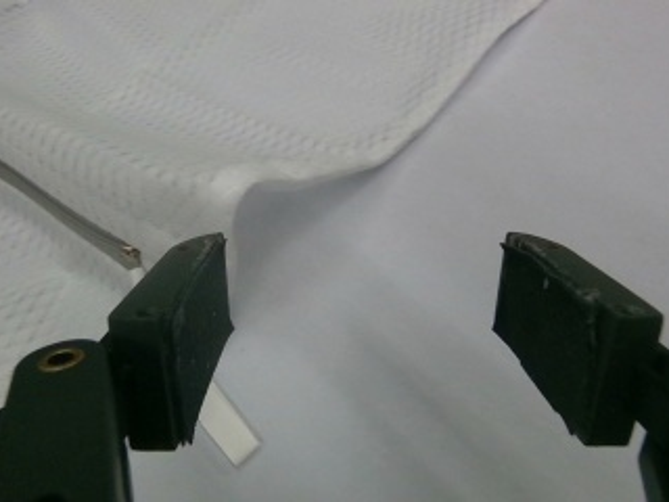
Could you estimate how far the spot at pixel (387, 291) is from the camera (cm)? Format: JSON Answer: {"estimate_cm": 16}
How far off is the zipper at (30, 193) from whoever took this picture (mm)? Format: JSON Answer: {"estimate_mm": 203}
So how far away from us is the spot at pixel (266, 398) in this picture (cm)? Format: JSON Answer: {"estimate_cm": 15}
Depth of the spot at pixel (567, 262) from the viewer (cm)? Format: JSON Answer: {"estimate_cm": 9}
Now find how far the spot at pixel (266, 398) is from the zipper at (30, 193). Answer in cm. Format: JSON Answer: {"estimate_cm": 15}
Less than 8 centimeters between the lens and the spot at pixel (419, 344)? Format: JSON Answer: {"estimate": false}
